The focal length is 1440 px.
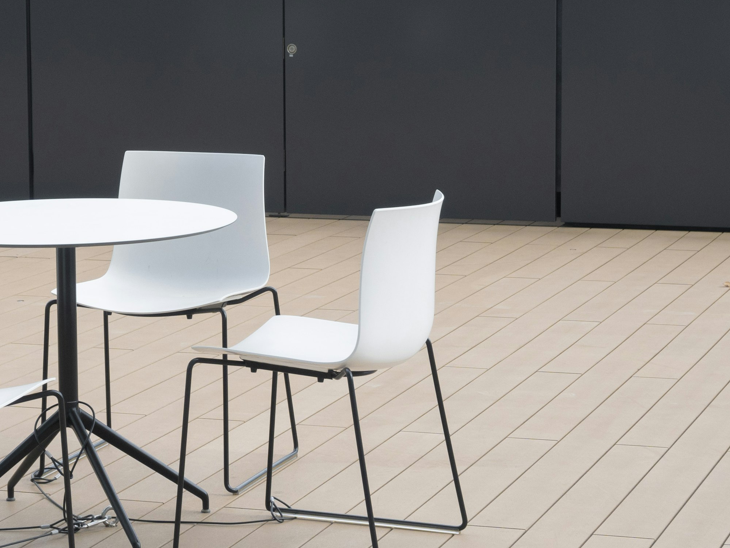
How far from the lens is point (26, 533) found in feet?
11.2

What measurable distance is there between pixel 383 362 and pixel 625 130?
546cm

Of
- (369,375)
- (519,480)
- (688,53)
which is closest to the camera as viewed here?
(519,480)

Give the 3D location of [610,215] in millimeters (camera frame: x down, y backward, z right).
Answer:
(-340, -8499, 1421)

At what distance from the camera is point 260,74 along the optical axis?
348 inches

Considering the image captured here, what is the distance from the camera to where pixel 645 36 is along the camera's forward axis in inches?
325

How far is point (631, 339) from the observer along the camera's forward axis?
5.53 metres

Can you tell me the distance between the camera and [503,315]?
236 inches

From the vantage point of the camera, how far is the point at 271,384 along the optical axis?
411cm

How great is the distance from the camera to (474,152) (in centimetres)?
862

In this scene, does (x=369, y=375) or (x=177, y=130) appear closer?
(x=369, y=375)

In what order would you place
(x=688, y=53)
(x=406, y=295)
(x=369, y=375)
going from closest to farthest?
(x=406, y=295)
(x=369, y=375)
(x=688, y=53)

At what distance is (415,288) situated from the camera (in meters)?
3.25

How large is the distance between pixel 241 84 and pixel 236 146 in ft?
1.28

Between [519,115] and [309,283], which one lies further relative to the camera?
[519,115]

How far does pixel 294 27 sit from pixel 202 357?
486cm

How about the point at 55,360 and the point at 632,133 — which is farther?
the point at 632,133

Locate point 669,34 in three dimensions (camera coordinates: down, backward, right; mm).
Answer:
(-1331, -8219, 1695)

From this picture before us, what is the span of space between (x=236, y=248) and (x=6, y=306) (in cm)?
229

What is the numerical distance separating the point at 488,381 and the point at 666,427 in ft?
2.44

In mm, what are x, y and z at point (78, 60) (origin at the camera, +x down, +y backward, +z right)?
(-1345, -9025, -1804)

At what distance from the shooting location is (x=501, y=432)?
4.27 metres

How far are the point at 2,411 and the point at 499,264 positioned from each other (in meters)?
3.36
